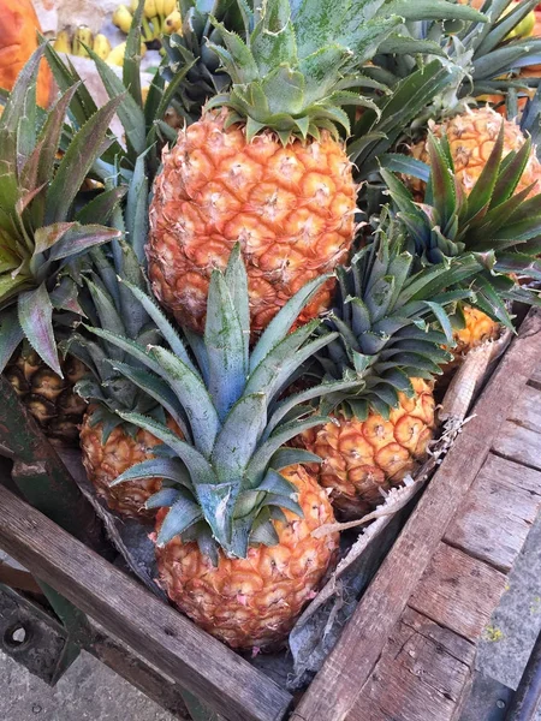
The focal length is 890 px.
**Question:** For this image, determine the depth of the pineapple base located at column 250, row 215. Give it in centimetres.
**Answer:** around 56.8 centimetres

**Question:** For this image, determine the depth of the wooden plank located at column 458, row 591. Give it in centimetres.
**Answer:** around 58.1 centimetres

**Question:** For this image, determine the depth of the spiky pineapple leaf located at column 78, row 162. Give it in centimetres.
**Answer:** around 55.3 centimetres

**Question:** For this image, determine the depth of the pineapple located at column 235, row 465. Give it in centimetres.
**Answer:** around 54.9 centimetres

